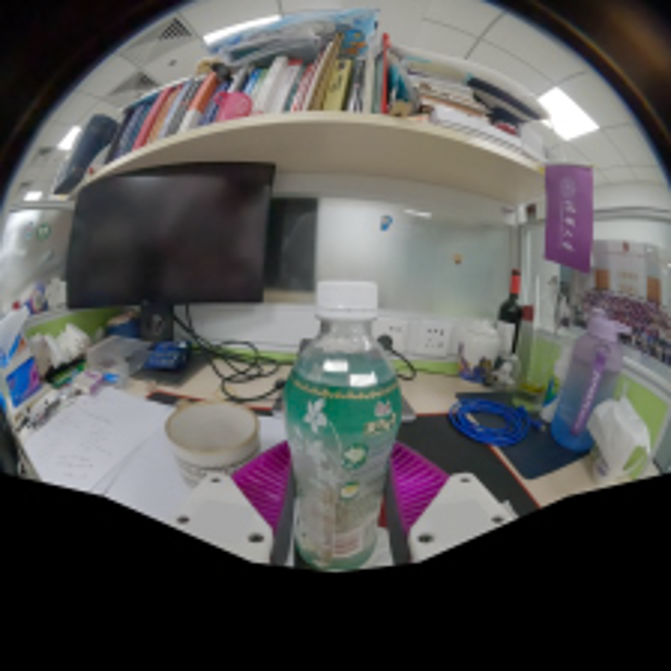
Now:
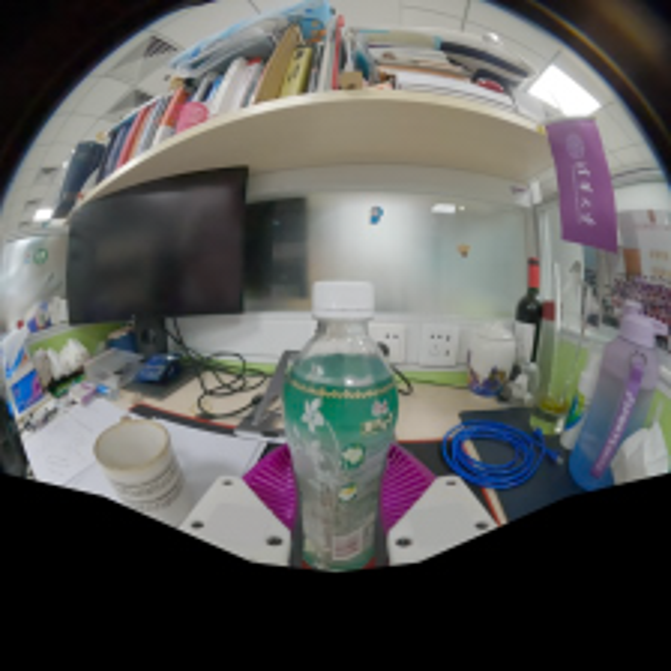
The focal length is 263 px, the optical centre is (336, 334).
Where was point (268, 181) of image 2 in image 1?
[290, 180]
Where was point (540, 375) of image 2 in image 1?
[521, 364]
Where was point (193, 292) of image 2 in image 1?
[212, 280]
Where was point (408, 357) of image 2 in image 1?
[408, 348]
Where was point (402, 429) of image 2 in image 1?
[413, 406]
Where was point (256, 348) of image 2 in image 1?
[268, 337]
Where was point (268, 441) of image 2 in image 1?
hidden
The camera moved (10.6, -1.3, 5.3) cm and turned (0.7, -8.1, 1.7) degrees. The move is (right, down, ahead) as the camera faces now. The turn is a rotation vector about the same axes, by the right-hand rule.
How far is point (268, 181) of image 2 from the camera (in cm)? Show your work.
Same point in image 1: (290, 180)
Lens distortion: too large to triangulate
Depth ≈ 50.5 cm
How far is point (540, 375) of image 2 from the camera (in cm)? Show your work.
Same point in image 1: (521, 364)
Lens distortion: too large to triangulate
Depth ≈ 35.0 cm
